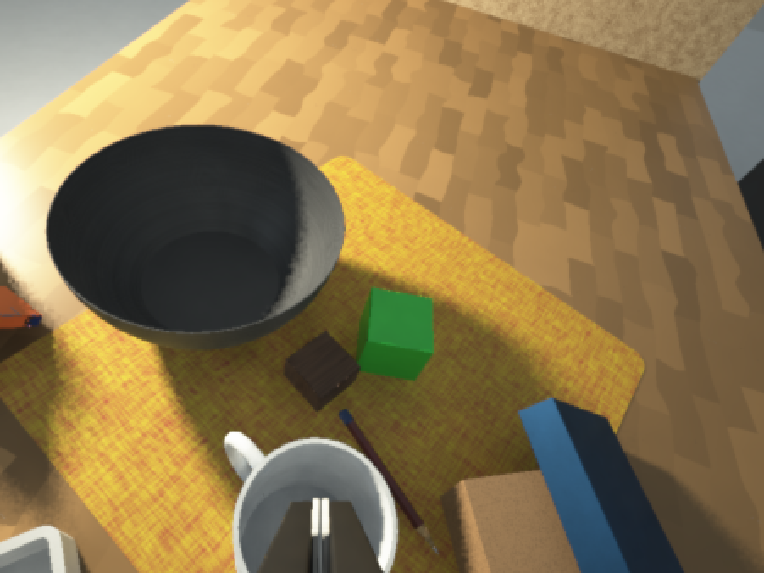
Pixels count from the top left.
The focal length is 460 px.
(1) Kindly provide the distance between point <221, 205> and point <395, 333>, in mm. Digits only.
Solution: 239
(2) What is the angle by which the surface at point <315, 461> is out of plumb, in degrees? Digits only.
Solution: 0
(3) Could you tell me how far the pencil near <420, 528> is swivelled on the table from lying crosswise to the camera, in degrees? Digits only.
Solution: 52
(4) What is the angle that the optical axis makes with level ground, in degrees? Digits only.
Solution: 51
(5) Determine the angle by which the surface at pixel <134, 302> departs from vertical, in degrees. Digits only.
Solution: 44
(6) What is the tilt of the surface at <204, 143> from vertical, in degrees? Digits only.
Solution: 12
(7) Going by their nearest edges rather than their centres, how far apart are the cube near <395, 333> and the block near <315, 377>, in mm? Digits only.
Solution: 7
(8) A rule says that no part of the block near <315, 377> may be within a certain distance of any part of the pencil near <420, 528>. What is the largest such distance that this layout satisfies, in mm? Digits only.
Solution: 13
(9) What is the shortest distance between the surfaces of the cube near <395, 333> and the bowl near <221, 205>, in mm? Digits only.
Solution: 42
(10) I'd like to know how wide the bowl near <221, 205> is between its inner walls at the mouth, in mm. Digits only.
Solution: 235
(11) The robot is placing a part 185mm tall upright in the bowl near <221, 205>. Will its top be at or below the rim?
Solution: nope
